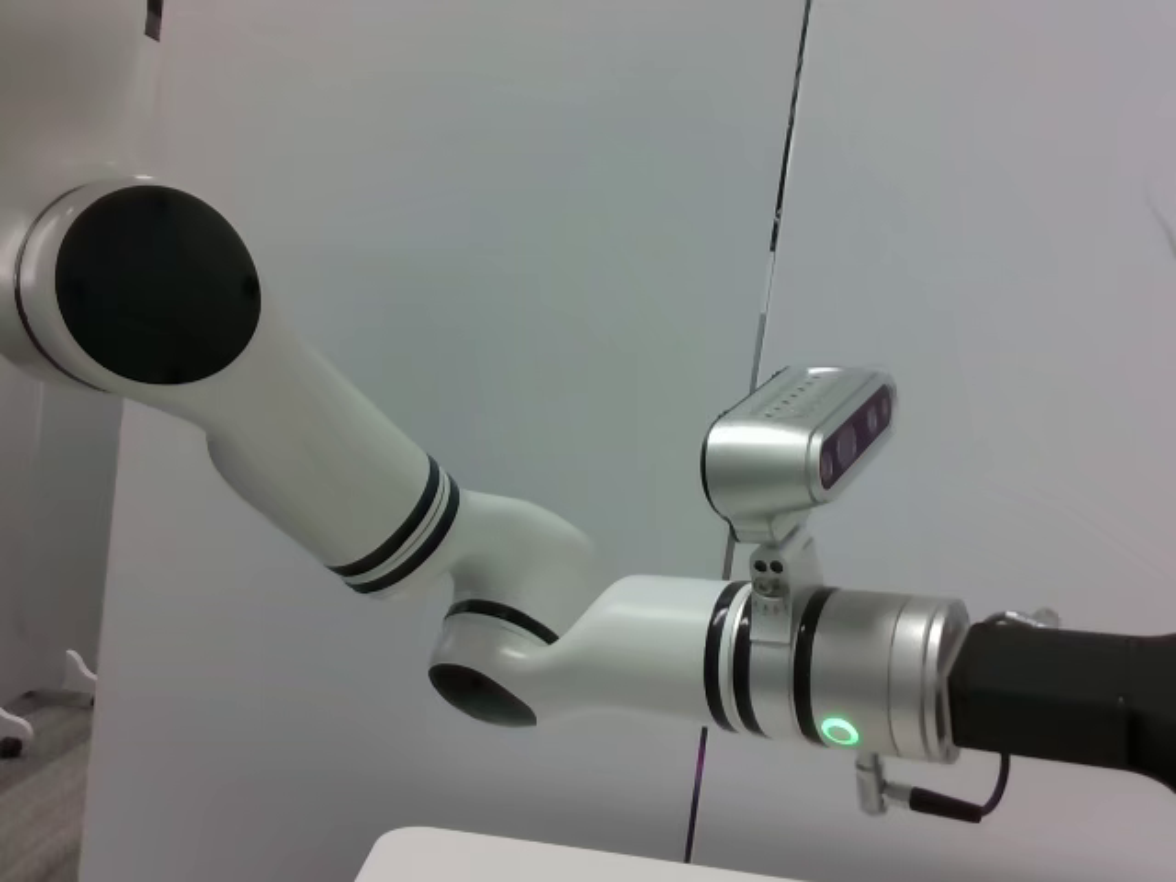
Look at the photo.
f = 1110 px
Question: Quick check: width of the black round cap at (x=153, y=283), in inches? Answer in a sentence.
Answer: To fit around the black round cap at (x=153, y=283), the fingers should spread 2.3 inches.

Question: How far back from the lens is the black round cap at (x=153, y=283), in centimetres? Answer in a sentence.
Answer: Seen from the camera, the black round cap at (x=153, y=283) lies at a depth of 33.7 centimetres.

